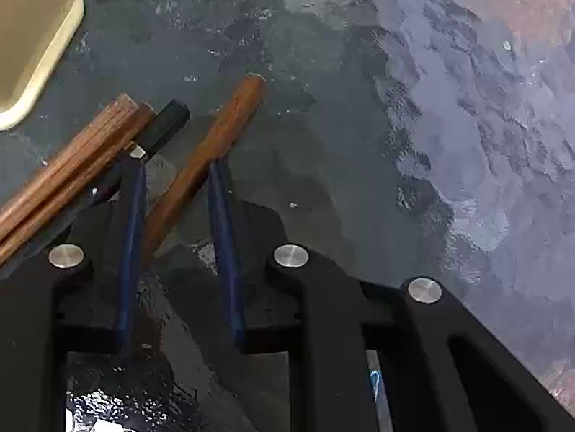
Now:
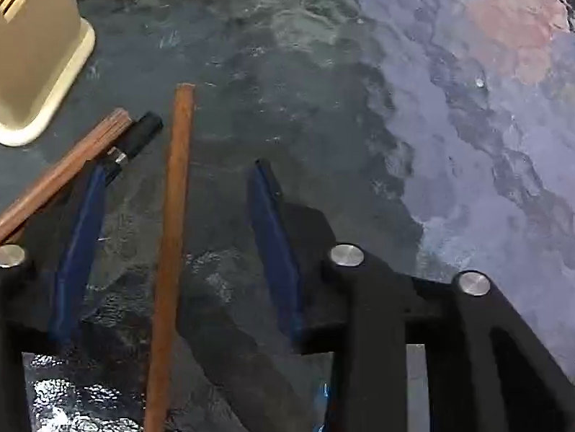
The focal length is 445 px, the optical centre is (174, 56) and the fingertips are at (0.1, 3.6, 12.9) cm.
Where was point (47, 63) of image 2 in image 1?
[30, 37]
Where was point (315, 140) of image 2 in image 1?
[331, 111]
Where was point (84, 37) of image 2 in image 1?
[72, 7]
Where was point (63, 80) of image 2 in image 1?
[49, 55]
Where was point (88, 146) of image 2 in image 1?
[92, 134]
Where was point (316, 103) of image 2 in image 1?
[331, 70]
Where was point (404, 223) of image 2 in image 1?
[431, 203]
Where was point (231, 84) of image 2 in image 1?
[236, 51]
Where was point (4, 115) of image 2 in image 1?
out of view
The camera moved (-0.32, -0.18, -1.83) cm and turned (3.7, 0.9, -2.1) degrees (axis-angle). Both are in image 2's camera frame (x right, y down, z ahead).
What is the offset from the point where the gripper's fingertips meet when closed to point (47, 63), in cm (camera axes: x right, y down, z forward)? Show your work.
Match in image 1: (30, 37)
Lens distortion: too large to triangulate
Estimated depth ≈ 16.0 cm
Right of the camera = (x − centre x) × depth / focal length = (47 − 174) × 16.0 / 445 = -4.6 cm
Down from the camera = (y − centre y) × depth / focal length = (63 − 56) × 16.0 / 445 = 0.3 cm
From the fingertips = (right, down, depth) − fingertips = (-4.6, 0.3, 16.0) − (0.1, 3.6, 12.9) = (-4.7, -3.3, 3.1) cm
Between the fingers? no
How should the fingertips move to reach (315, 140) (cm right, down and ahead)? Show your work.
Match in image 1: (331, 111)
Lens distortion: small
Without the rotation = (331, 111) rotated by (-3.7, -0.9, 2.1) degrees = (322, 146)
Disparity in x = 322 − 315 = 7 px, too small to triangulate
Estimated depth ≈ 16.0 cm
Right of the camera ≈ 5.3 cm
Down from the camera ≈ 3.1 cm
From the fingertips = (right, down, depth) − fingertips = (5.3, 3.1, 16.0) − (0.1, 3.6, 12.9) = (5.2, -0.5, 3.1) cm
Between the fingers? no
